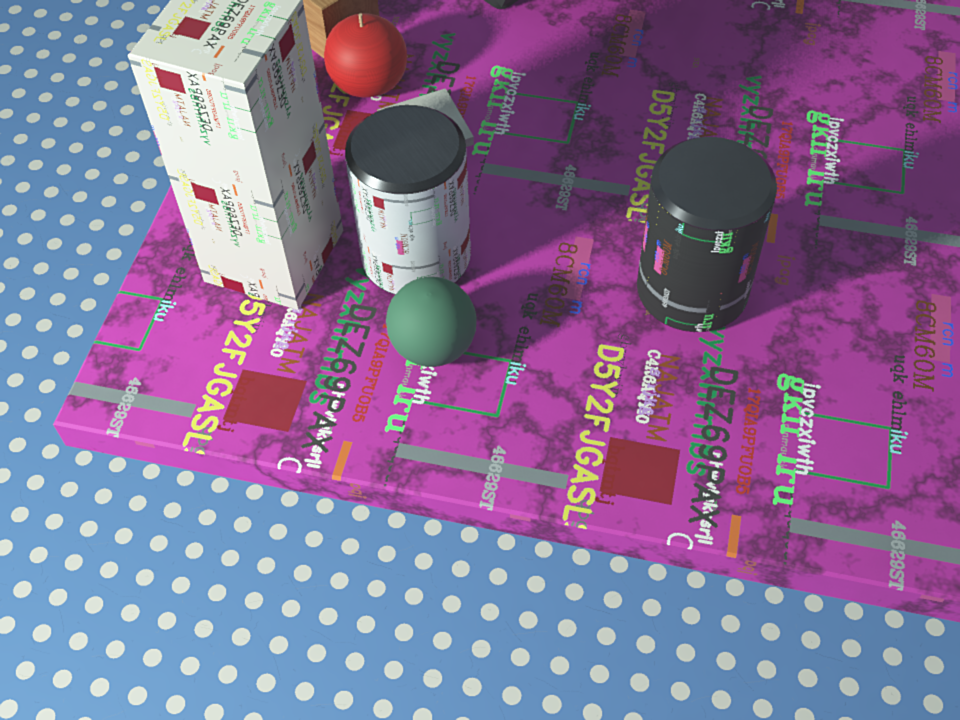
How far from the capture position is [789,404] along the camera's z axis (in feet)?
2.50

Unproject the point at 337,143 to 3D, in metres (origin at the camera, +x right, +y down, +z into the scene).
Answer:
(-0.104, -0.159, 0.896)

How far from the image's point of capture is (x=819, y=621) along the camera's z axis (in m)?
1.58

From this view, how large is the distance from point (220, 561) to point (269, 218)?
3.286 ft

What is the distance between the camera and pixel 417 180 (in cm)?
72.6

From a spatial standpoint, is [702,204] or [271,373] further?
[271,373]

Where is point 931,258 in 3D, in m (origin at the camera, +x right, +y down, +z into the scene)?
(0.304, -0.068, 0.825)

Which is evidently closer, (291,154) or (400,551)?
(291,154)

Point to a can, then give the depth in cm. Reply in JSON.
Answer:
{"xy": [704, 232], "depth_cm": 70.9}

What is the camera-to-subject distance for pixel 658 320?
31.31 inches

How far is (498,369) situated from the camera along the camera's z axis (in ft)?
2.56

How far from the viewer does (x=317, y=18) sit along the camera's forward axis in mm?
913

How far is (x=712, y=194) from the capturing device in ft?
2.35

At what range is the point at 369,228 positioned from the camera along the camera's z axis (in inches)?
30.19

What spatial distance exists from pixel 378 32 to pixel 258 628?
0.94 meters

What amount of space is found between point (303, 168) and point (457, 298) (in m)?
0.12

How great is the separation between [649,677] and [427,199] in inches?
38.63

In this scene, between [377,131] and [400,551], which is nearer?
[377,131]
